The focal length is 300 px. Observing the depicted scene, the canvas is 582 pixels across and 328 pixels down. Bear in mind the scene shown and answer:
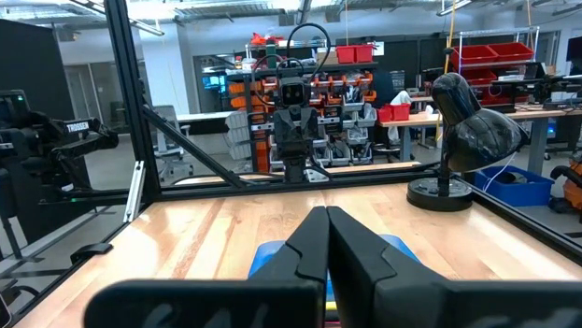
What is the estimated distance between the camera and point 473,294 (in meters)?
0.034

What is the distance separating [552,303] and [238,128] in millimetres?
2613

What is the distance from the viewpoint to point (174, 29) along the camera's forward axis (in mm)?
4429

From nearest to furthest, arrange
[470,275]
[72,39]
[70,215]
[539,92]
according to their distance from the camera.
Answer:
[470,275] → [70,215] → [539,92] → [72,39]

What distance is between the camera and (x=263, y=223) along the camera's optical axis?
575 mm

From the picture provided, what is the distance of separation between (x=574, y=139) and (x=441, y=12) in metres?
2.334

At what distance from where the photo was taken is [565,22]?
3991mm

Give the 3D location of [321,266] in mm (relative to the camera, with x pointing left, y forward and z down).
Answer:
(-7, 64, 22)

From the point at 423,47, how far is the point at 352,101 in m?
2.243

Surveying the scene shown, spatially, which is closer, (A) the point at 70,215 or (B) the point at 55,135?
(B) the point at 55,135

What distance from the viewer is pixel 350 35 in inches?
170.24

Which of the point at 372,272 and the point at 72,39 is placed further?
the point at 72,39

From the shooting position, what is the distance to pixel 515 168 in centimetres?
235.5

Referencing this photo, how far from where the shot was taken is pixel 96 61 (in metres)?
4.302

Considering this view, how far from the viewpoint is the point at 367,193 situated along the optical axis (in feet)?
2.194

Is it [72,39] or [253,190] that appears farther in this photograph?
[72,39]

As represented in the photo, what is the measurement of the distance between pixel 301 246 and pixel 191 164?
11.616 feet

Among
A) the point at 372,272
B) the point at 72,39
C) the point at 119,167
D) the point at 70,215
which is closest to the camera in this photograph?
the point at 372,272

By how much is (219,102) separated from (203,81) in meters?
0.380

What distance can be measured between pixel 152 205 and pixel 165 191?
57 mm

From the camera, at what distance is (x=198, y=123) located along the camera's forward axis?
3.510 m

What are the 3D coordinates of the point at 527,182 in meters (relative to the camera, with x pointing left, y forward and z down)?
(-1.769, 2.218, 0.140)

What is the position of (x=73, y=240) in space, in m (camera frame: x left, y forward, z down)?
(1.676, 2.338, 0.591)
